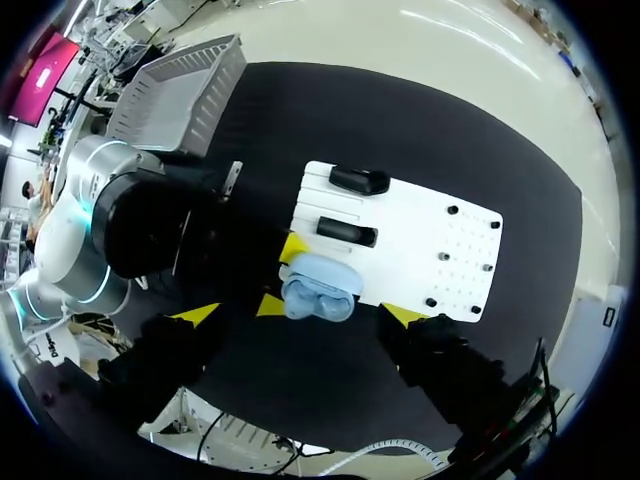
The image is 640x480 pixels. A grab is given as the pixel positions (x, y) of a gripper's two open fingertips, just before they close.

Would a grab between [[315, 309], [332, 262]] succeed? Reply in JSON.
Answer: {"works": false, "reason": "too_narrow"}

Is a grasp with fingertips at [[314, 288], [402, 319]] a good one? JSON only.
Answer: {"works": false, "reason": "finger_hits_object"}

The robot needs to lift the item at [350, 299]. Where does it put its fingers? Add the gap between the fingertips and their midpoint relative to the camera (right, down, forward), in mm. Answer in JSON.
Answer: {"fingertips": [[280, 263], [367, 307]], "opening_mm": 71, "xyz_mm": [11, 37, 147]}

